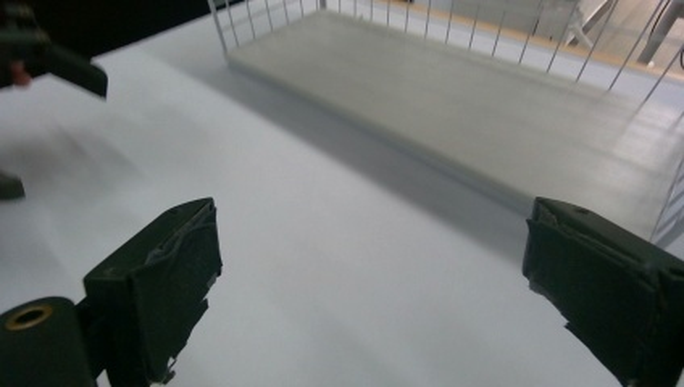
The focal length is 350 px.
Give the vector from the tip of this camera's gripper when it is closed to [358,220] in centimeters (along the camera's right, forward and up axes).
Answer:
(0.3, 12.0, -1.1)

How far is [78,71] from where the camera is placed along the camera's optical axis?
24.4 centimetres

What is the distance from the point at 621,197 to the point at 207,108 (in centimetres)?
33.0

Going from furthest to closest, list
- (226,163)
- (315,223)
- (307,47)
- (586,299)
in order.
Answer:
(307,47)
(226,163)
(315,223)
(586,299)

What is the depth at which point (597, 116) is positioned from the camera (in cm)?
26.4

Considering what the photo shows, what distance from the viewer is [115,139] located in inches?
12.06

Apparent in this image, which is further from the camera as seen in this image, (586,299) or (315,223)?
(315,223)

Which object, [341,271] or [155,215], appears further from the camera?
[155,215]

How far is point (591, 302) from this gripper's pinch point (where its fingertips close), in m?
0.06

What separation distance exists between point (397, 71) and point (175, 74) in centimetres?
23.9

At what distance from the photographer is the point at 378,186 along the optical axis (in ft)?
0.83

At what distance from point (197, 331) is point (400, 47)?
31.3cm

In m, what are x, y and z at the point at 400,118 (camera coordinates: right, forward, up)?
(0.047, 0.278, 0.059)

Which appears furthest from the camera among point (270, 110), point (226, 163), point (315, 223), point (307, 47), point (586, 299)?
point (307, 47)

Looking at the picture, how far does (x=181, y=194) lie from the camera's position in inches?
10.17

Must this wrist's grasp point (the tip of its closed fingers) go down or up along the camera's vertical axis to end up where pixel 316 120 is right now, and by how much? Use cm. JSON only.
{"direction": "up", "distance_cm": 7.0}

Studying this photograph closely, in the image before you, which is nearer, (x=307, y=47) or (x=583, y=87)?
(x=583, y=87)

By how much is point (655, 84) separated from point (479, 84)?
14.6 cm

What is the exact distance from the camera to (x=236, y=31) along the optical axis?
0.44 metres

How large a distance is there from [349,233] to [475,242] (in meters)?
0.08

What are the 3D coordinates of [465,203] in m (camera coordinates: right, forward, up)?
(0.083, 0.236, -0.007)

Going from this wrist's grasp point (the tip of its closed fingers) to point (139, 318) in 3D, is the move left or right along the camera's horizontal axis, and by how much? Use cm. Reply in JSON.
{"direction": "left", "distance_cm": 4.4}

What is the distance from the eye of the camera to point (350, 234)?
0.741 feet

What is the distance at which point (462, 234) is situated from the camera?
0.22 meters

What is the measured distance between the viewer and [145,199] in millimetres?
257

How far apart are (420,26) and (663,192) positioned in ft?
1.00

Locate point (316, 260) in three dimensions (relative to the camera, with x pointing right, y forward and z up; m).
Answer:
(-0.015, 0.215, -0.041)
